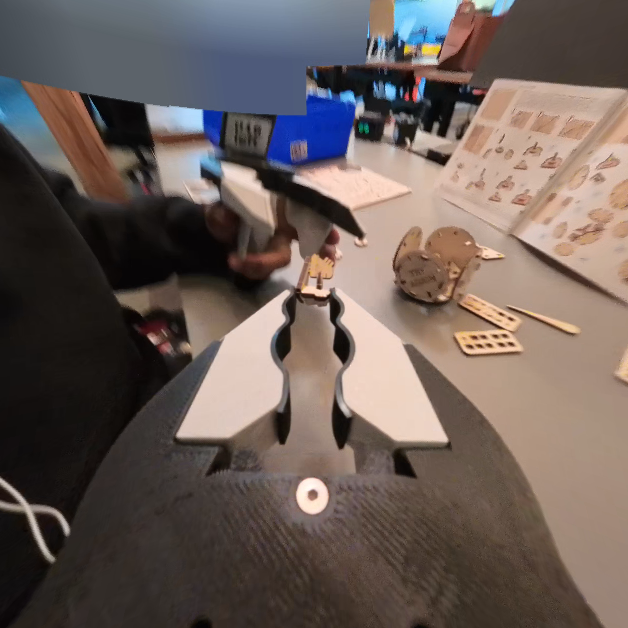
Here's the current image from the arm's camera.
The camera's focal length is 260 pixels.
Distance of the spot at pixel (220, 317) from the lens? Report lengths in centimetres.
The camera is 26.3 cm from the spot at pixel (220, 317).
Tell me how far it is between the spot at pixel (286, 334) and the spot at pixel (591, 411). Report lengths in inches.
Just about 9.8 in.
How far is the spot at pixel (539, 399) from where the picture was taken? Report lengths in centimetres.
Maybe 20.7 cm.
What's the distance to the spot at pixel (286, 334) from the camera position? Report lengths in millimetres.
The camera is 105 mm from the spot at pixel (286, 334).
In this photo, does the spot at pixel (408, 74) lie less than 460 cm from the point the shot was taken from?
yes
